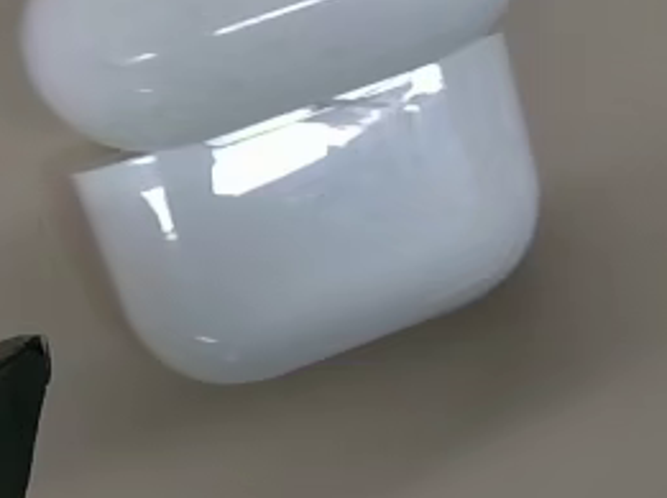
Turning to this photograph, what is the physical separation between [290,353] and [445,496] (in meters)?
0.034

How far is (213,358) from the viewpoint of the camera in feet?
0.351

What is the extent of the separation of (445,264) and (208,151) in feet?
0.094

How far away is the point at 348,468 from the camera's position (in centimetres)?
12.3

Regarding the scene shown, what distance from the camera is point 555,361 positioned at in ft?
0.423

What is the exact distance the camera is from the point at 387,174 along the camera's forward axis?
10.7 cm

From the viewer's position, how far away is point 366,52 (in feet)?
0.320

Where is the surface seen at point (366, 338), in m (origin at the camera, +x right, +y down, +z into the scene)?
(0.004, 0.010, 0.113)

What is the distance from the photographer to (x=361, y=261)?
0.353ft

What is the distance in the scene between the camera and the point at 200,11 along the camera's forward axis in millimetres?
91

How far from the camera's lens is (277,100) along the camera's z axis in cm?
9.8

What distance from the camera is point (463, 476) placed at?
0.422 feet

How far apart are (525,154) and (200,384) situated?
0.046 metres

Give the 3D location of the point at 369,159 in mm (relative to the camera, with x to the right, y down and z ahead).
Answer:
(4, -9, 106)

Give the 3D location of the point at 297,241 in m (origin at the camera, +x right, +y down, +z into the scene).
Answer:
(-0.004, -0.001, 0.106)
